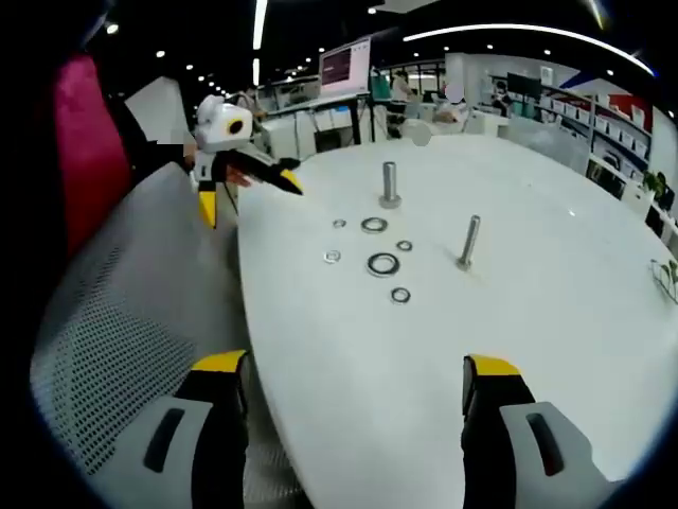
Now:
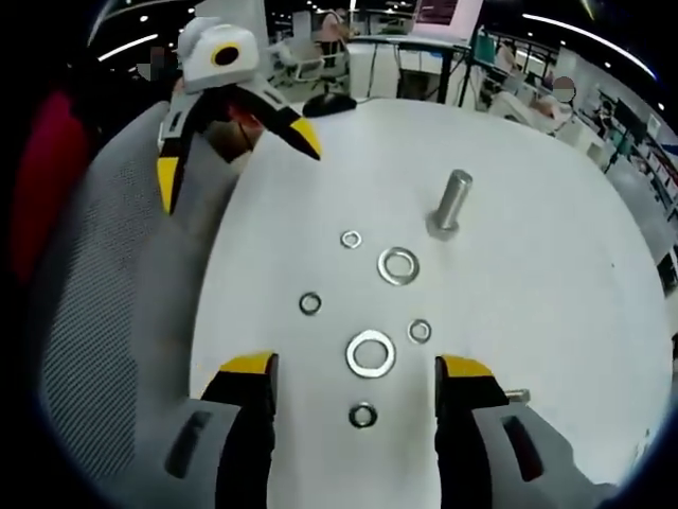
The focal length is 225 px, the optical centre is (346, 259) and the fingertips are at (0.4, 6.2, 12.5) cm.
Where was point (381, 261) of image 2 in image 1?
[362, 226]
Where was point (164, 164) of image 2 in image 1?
[206, 196]
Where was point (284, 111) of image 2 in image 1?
[273, 167]
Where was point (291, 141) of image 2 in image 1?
[282, 186]
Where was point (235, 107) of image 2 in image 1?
[232, 168]
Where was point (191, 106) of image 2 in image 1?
[211, 162]
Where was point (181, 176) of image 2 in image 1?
[216, 207]
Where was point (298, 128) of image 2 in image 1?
[286, 176]
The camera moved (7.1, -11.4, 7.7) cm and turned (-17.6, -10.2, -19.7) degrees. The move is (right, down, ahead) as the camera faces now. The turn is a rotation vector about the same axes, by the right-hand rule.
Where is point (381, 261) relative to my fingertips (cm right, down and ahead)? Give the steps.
Match in image 1: (362, 226)
Lens distortion: small
Corrected for the turn = (362, 226) rotated by (17.6, 10.2, 19.7) degrees = (431, 164)
Shift in y = 164 - 261 = -97 px
Pixels from centre = 164 - 259 = -95 px
Depth = (focal length * move down - pixels from centre * move ahead) / shift = (225 * (-11.4) - (-95) * 7.7) / (-97) = (-2565 - (-731.5)) / (-97) = -1833.5 / (-97) = 18.9 cm
Right of the camera = (x - centre x) * depth / focal length = (381 - 346) * 18.9 / 225 = 2.9 cm
Down from the camera = (y - centre y) * depth / focal length = (261 - 259) * 18.9 / 225 = 0.2 cm
Offset = (right, down, depth) - fingertips = (2.9, 0.2, 18.9) - (0.4, 6.2, 12.5) = (2.5, -6.0, 6.4) cm
Between the fingers? no
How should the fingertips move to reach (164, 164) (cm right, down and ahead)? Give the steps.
Match in image 1: (206, 196)
Lens distortion: too large to triangulate
Depth ~ 13.1 cm
Right of the camera ~ -15.5 cm
Down from the camera ~ -8.0 cm
Offset = (right, down, depth) - fingertips = (-15.5, -8.0, 13.1) - (0.4, 6.2, 12.5) = (-15.9, -14.2, 0.6) cm
Between the fingers? no
